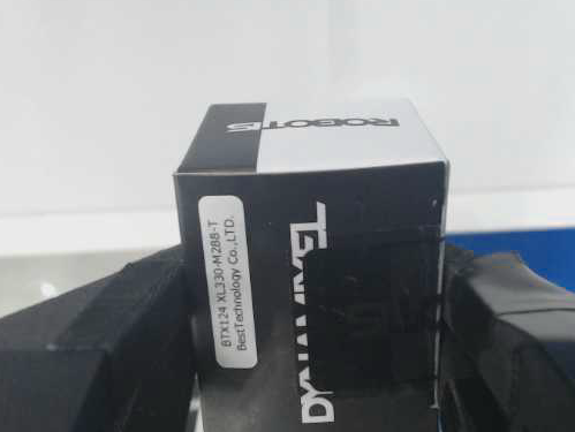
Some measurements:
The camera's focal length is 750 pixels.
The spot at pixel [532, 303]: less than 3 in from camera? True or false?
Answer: False.
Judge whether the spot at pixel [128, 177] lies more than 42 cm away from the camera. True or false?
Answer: False.
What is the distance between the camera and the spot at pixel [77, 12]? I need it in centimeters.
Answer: 24.8 cm.
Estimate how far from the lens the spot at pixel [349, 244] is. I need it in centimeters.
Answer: 13.0 cm.
